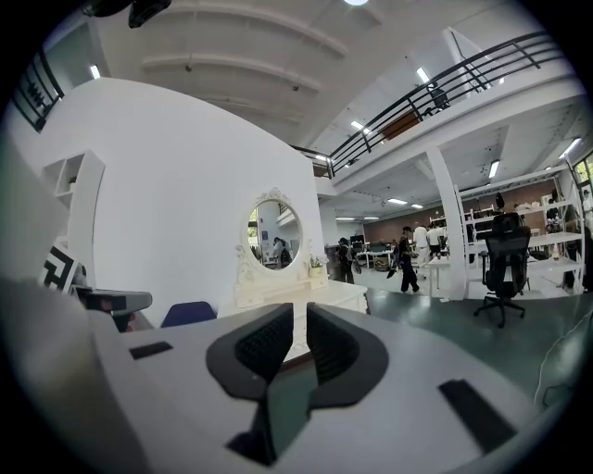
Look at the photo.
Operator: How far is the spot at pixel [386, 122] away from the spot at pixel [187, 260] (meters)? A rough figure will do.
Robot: That's roughly 4.06 m.
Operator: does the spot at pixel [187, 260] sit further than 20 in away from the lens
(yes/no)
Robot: yes
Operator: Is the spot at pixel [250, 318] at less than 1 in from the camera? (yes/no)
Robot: no
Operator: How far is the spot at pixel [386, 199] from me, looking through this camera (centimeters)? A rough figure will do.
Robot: It's 445 cm away.
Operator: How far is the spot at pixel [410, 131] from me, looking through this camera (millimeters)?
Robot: Estimated at 1687 mm.
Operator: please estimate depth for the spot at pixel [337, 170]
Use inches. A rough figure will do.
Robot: 140 in, roughly.
